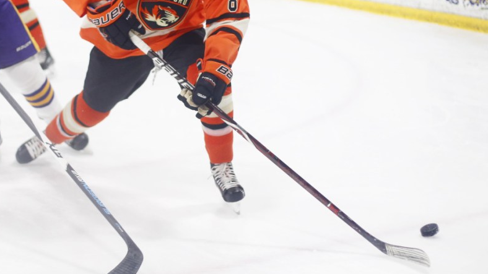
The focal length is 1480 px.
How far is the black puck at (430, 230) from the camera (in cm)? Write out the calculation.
Edge pixels: (420, 229), (439, 229)
Real span ~ 6.2 cm
Span in the image = 439 - 420 = 19 px
Depth = focal length * real span / span in the image = 1480 * 6.2 / 19 = 482.9 cm
